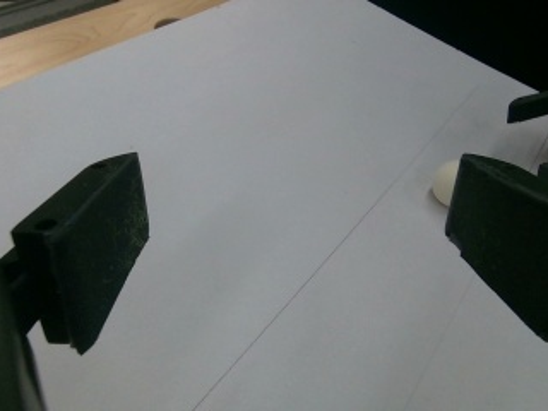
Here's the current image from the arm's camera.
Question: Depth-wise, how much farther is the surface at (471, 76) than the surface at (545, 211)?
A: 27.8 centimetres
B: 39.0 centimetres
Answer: B: 39.0 centimetres

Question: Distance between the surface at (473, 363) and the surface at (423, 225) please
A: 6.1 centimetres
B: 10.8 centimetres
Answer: B: 10.8 centimetres

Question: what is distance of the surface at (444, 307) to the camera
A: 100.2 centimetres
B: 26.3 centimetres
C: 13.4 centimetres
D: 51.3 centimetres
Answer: B: 26.3 centimetres

